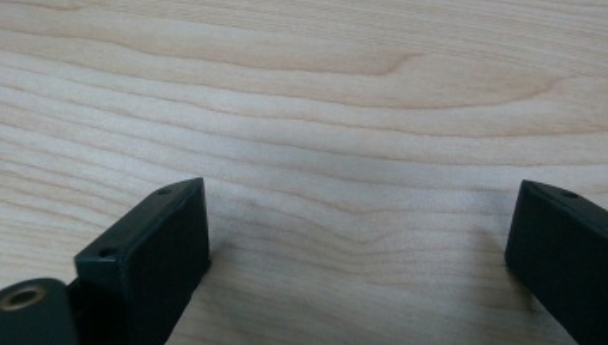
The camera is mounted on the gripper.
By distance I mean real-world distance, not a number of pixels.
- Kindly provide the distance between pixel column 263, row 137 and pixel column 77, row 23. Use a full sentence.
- Measured point to point, pixel column 263, row 137 and pixel column 77, row 23 are 9.6 centimeters apart.
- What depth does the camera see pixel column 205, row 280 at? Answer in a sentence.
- The distance between the camera and pixel column 205, row 280 comes out to 9.9 centimeters.
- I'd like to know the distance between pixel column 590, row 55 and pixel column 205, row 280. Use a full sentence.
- From pixel column 590, row 55 to pixel column 205, row 280 it is 15.3 centimeters.
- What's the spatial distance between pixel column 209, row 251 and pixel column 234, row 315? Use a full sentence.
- Taking depth into account, pixel column 209, row 251 and pixel column 234, row 315 are 1.8 centimeters apart.
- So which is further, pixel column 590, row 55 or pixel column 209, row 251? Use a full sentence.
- Of the pair pixel column 590, row 55 and pixel column 209, row 251, the one farther out is pixel column 590, row 55.
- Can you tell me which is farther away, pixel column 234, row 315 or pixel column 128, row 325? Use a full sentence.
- Between pixel column 234, row 315 and pixel column 128, row 325, the one lying at greater depth is pixel column 234, row 315.
